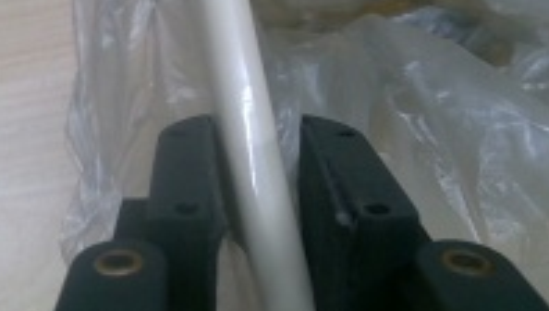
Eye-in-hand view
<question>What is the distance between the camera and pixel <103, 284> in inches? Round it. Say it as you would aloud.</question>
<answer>Three inches.</answer>
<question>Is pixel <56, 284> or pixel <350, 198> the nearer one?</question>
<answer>Pixel <350, 198>.</answer>
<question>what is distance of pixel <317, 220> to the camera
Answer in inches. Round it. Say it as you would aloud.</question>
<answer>Three inches.</answer>
